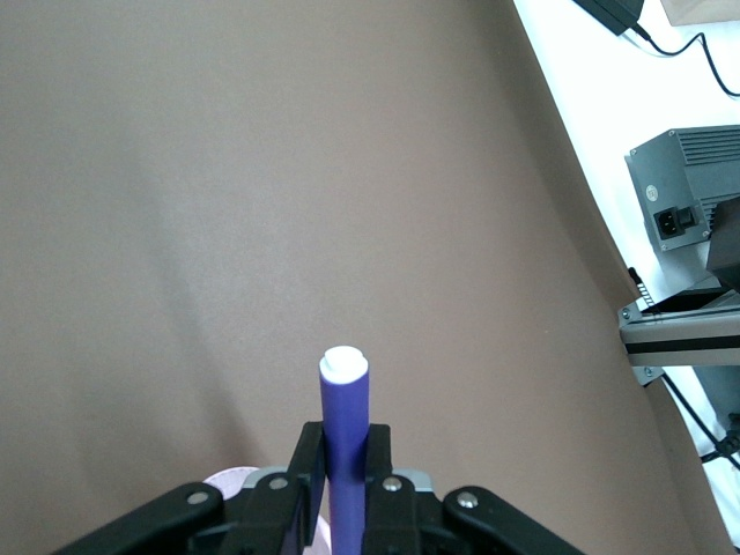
Please tell me the depth of pixel x=500, y=180 as seen from the camera. Report lengths in cm. Answer in JSON. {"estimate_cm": 41.6}
Which of pixel x=238, y=193 and pixel x=712, y=193 is the camera farther from? Answer in JSON. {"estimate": "pixel x=712, y=193"}
Could you estimate how far pixel x=207, y=347 is from the camera (cm)? Answer in JSON. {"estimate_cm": 30.3}
Could you tell me how far apart pixel x=500, y=180 and pixel x=207, y=347 really are (cm)? Answer in JSON. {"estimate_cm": 29.2}
Does pixel x=267, y=443 appear closer to the camera than pixel x=712, y=39 in this picture? Answer in JSON. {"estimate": true}
